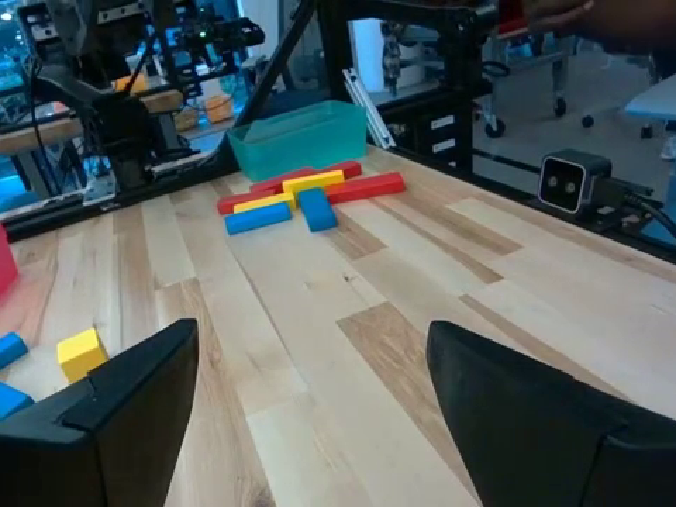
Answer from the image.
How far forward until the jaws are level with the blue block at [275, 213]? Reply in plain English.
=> 34.4 centimeters along the approach axis.
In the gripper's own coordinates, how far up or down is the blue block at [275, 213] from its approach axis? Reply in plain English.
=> Go 5.7 centimeters down.
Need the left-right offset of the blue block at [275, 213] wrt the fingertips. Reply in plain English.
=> Roughly 0.8 centimeters left.
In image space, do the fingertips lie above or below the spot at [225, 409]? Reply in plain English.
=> The fingertips appear above the spot at [225, 409] in the shot.
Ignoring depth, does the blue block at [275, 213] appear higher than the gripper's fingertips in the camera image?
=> Yes.
